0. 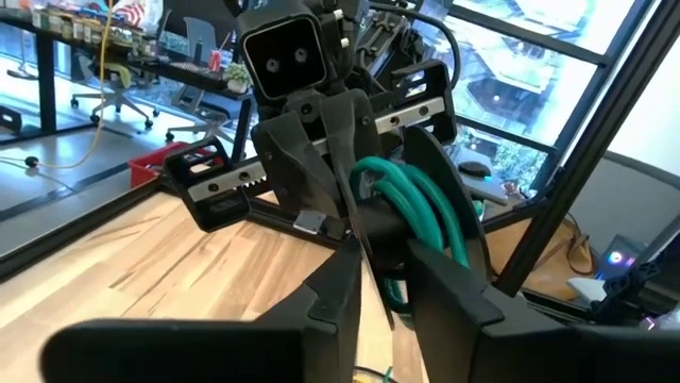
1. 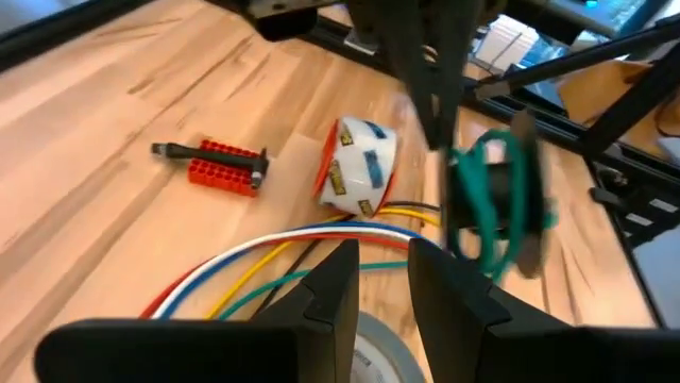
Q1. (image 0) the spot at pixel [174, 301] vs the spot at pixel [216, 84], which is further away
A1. The spot at pixel [216, 84]

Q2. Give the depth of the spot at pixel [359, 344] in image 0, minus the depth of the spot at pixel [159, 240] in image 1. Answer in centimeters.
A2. 22.4 cm

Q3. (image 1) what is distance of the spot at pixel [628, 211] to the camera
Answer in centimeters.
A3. 63.6 cm

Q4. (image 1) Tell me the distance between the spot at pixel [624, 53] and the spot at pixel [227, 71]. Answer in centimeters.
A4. 54.4 cm

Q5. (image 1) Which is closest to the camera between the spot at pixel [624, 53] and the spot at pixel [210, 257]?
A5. The spot at pixel [210, 257]

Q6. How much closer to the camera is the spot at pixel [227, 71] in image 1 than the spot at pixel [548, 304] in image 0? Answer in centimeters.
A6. 28.0 cm

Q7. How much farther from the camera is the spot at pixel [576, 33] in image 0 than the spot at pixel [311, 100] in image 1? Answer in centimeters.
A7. 257.6 cm

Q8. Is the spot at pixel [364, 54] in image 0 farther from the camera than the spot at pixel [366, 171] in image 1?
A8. Yes

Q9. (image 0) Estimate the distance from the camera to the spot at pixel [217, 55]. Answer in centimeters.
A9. 229.0 cm

